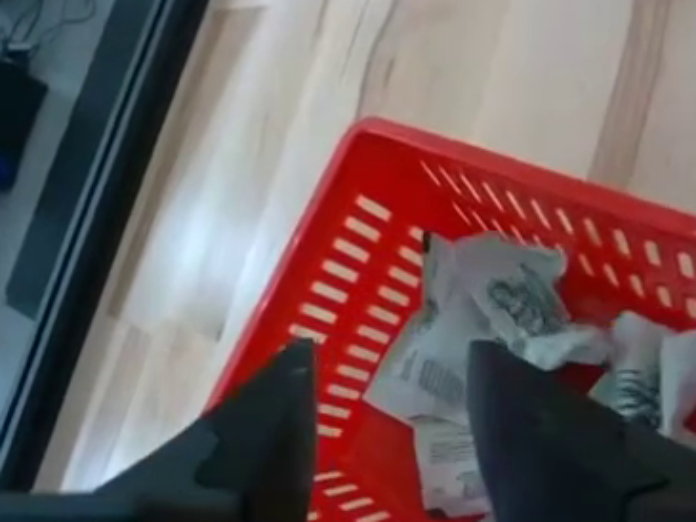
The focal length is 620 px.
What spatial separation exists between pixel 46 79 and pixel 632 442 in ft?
8.59

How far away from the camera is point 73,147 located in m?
2.06

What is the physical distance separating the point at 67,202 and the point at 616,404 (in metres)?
2.09

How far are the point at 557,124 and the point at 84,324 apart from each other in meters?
0.24

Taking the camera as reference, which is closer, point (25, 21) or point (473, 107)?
point (473, 107)

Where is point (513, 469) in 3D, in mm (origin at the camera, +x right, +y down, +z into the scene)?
(23, 29, 85)

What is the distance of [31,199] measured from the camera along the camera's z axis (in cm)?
212.5

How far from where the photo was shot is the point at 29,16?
2.52m

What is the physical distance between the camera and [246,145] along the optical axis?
0.931 ft

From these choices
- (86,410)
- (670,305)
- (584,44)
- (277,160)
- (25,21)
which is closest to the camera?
(670,305)

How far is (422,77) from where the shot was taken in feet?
0.77

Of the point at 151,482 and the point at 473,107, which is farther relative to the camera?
the point at 473,107

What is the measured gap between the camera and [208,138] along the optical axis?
301 mm

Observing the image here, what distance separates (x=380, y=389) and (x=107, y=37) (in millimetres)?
2268

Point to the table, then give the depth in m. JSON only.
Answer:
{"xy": [523, 25], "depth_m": 0.216}

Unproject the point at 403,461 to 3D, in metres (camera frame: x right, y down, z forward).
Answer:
(0.017, 0.063, 0.194)

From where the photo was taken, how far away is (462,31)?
0.23 m

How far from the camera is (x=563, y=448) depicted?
70mm

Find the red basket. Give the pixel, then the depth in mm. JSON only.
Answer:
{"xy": [351, 254], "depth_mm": 183}
